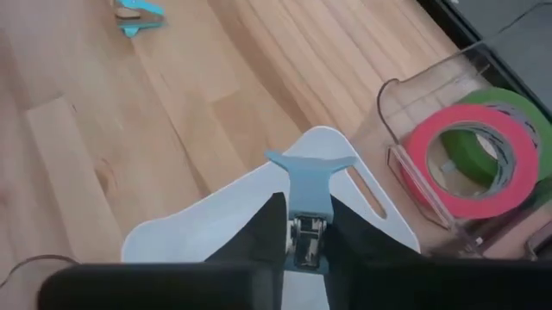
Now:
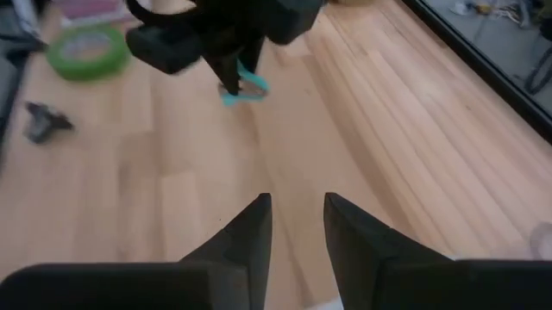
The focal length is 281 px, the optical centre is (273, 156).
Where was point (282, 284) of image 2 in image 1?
[181, 185]
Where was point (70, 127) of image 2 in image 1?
out of view
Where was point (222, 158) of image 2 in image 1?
[95, 75]
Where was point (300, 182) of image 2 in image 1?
[186, 85]
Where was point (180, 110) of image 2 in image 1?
[26, 25]
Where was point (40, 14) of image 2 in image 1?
out of view
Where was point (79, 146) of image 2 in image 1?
out of view
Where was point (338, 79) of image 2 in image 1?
out of view
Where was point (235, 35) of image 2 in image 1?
out of view
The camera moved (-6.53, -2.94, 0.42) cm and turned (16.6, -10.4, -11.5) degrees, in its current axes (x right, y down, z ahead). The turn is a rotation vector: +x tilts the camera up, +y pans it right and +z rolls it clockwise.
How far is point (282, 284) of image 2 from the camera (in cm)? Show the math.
Match in image 1: (181, 185)
Lens distortion: small
Corrected for the turn = (181, 185) rotated by (-16.6, 10.4, 11.5) degrees = (219, 254)
Disparity in x = 219 − 282 = -63 px
Pixels from centre = 219 − 273 = -54 px
Depth = (focal length × move right − pixels from centre × move ahead) ÷ disparity = (281 × (-6.53) − (-54) × 0.42) ÷ (-63) = (-1834.93 − (-22.68)) ÷ (-63) = -1812.25 ÷ (-63) = 28.8 cm
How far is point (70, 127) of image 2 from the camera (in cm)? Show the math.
Match in image 1: out of view, so can't triangulate
Depth by eye ≈ 38.9 cm
